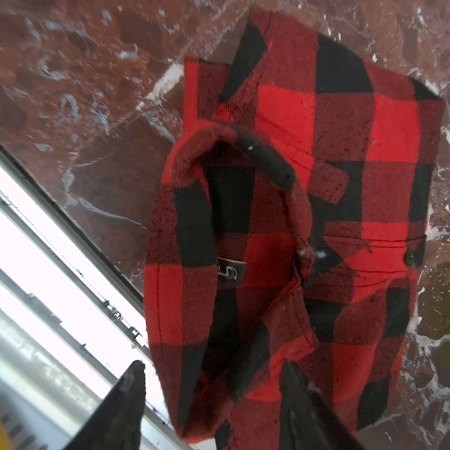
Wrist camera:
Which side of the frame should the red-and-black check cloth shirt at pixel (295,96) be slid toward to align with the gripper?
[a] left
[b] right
a
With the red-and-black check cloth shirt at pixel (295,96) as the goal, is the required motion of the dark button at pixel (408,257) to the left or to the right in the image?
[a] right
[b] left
b
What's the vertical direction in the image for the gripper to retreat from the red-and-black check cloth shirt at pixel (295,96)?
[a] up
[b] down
b
